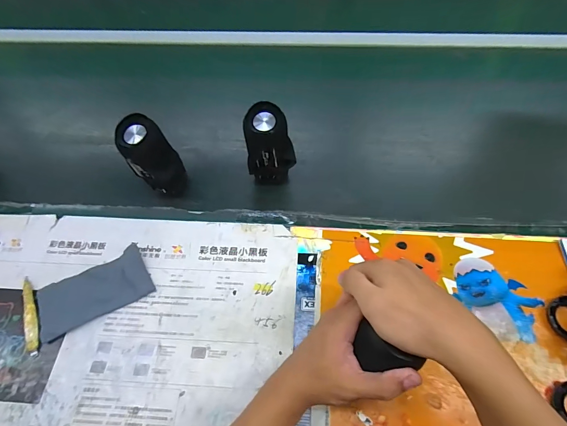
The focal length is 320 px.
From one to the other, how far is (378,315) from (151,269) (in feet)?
1.18

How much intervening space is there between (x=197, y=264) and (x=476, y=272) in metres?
0.42

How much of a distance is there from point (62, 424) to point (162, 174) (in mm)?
357

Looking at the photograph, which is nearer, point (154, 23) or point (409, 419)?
point (409, 419)

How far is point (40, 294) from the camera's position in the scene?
482mm

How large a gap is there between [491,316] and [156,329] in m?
0.47

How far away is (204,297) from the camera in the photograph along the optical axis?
0.47 meters

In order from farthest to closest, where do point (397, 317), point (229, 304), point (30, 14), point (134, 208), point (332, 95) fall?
point (30, 14) → point (332, 95) → point (134, 208) → point (229, 304) → point (397, 317)

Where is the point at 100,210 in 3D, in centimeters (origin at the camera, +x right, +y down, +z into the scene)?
(-31.0, -0.4, 54.7)

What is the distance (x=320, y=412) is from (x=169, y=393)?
0.19 metres

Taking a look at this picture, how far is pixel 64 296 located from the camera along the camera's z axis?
479 millimetres

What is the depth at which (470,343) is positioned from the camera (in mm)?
252

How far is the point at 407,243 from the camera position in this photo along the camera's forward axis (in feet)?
1.66

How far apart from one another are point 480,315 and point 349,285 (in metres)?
0.26

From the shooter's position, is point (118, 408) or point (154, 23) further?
point (154, 23)

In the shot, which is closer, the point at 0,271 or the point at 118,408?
the point at 118,408

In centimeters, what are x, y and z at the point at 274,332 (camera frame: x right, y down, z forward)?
(-1.2, 16.6, 44.1)

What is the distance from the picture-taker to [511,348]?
16.66 inches

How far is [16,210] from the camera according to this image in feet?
1.89

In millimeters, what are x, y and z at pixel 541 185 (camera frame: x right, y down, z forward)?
(562, -58, 687)

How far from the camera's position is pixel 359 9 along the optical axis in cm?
121.5

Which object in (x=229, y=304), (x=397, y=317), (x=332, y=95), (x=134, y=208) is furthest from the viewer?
(x=332, y=95)

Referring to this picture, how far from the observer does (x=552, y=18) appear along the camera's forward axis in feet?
4.32
